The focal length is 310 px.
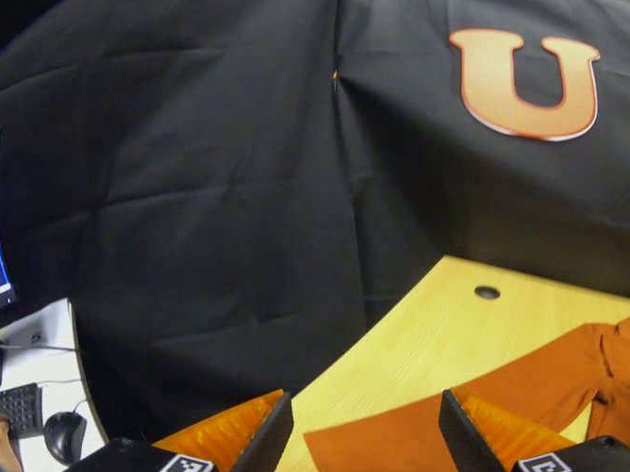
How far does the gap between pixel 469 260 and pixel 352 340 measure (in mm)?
396

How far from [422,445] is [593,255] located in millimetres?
546

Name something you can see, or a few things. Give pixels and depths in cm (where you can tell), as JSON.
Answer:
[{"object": "table", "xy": [431, 341], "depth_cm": 39.4}, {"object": "keyboard", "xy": [17, 407]}, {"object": "mouse", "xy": [65, 436]}]

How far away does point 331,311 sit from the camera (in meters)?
0.74

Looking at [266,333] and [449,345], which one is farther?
[266,333]

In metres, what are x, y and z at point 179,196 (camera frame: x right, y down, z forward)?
(-0.285, -0.099, 0.585)

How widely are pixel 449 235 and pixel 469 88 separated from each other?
39.1cm

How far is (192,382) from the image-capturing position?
638mm

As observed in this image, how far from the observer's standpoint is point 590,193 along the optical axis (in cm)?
38.9

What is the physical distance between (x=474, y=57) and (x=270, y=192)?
0.56 metres

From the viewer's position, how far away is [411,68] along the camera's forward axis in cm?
56.4

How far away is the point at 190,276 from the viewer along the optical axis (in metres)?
0.62

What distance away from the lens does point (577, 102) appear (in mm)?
358

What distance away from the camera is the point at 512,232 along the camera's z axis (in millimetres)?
542

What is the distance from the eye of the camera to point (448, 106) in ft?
1.77

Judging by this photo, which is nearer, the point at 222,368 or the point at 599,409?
the point at 599,409

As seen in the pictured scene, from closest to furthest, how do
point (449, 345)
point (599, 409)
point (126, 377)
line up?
1. point (599, 409)
2. point (449, 345)
3. point (126, 377)

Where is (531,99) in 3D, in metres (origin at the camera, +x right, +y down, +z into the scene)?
(0.396, -0.328, 0.422)
